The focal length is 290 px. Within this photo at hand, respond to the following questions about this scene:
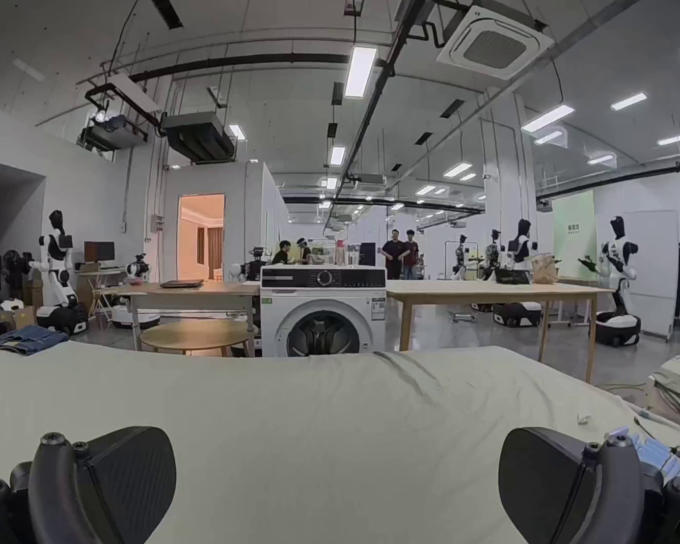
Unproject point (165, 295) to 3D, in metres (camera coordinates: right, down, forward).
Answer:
(-0.893, 0.112, 1.311)

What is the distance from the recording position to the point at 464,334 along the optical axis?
340.1cm

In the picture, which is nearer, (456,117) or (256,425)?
(256,425)

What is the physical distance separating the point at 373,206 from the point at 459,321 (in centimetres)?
489.9

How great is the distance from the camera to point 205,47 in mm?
3827

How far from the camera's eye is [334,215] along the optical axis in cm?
828.4

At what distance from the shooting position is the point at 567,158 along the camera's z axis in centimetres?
671.3

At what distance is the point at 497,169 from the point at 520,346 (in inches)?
183.88

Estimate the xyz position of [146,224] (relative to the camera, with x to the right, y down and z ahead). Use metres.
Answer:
(-3.967, -1.031, 5.063)

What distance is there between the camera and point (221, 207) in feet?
20.418

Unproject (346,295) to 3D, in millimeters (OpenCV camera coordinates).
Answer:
(28, 106, 1301)

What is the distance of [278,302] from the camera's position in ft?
4.175

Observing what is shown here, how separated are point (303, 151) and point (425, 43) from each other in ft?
17.168

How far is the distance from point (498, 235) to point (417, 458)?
5.394 metres

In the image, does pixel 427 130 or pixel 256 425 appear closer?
pixel 256 425

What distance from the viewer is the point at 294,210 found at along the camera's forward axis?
8348 millimetres

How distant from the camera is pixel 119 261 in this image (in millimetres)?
4837

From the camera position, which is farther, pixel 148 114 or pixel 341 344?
pixel 148 114

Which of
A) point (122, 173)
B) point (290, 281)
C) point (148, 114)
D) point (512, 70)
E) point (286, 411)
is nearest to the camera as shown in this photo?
point (286, 411)

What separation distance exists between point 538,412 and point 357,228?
311.98 inches

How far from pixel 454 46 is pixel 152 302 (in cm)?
363.7

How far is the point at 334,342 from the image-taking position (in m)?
1.378

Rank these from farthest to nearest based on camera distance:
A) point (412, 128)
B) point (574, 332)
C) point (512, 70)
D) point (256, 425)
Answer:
point (412, 128)
point (574, 332)
point (512, 70)
point (256, 425)
